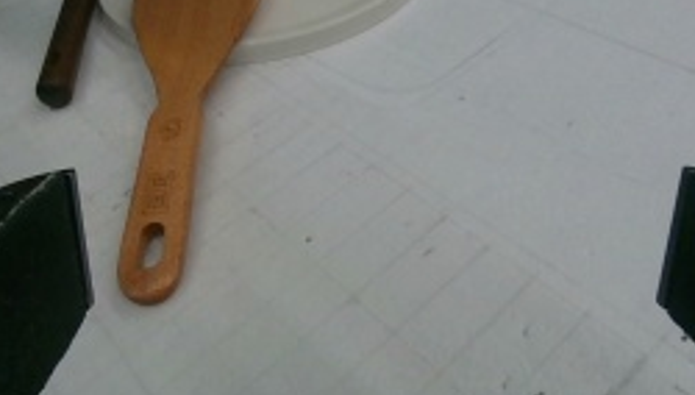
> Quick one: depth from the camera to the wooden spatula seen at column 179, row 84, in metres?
0.273 metres
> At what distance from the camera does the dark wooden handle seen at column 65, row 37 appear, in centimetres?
31.3 centimetres
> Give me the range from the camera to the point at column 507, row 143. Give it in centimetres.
25.0 centimetres
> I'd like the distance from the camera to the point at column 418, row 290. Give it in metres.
0.210 metres
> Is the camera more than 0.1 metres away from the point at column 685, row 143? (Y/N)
Y
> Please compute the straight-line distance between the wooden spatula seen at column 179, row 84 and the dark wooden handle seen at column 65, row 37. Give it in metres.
0.091 metres
